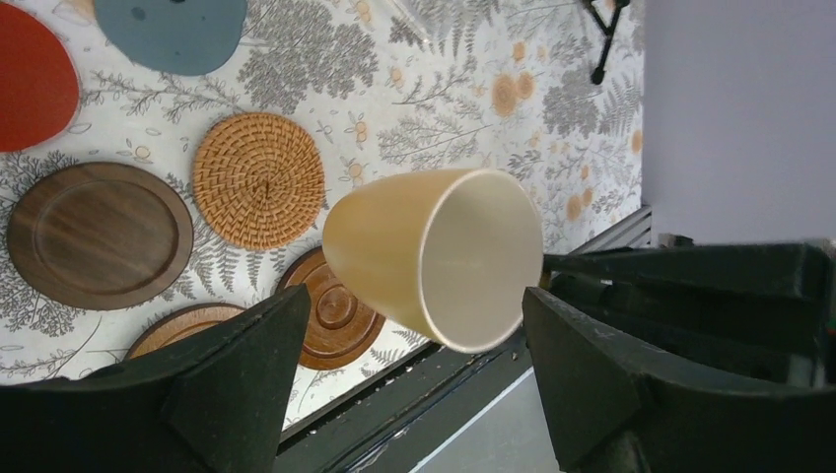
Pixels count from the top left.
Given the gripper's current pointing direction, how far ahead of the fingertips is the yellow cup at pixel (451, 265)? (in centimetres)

5.4 cm

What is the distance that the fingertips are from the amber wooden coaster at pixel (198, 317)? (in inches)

8.2 in

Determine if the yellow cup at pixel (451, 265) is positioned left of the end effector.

no

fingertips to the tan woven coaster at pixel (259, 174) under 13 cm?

no

